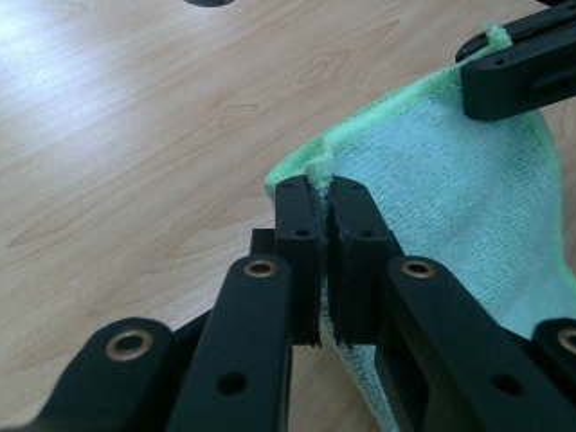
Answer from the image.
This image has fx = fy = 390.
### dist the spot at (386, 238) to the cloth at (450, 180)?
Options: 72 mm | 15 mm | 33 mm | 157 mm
72 mm

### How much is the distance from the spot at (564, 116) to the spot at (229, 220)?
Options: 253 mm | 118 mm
253 mm

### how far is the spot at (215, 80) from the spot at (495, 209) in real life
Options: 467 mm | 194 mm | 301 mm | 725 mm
194 mm

